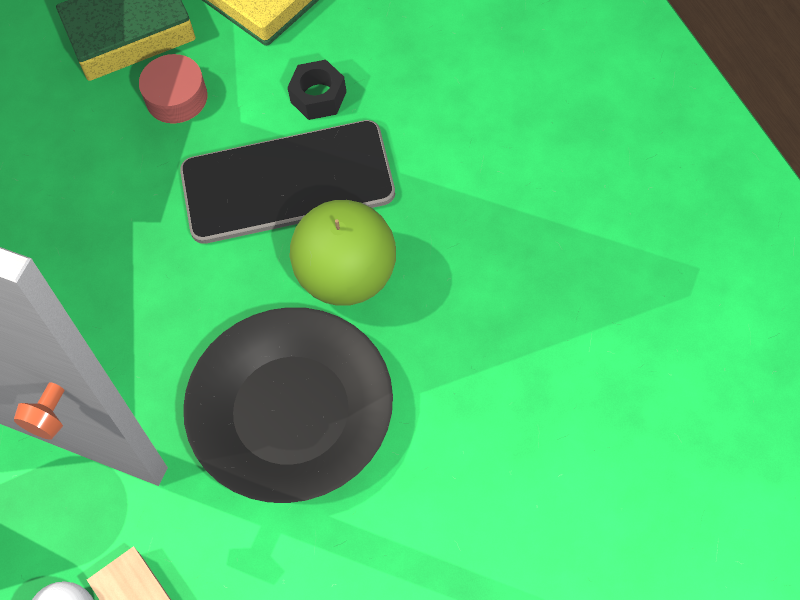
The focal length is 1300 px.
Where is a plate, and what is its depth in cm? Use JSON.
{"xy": [288, 405], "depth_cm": 89.3}
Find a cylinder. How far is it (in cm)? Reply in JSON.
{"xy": [173, 88], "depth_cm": 99.5}
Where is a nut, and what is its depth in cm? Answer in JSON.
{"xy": [312, 78], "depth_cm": 100.9}
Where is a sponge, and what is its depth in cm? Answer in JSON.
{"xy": [122, 31], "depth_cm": 101.3}
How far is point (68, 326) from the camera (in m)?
0.672
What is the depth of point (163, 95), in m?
0.993
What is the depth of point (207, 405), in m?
0.887
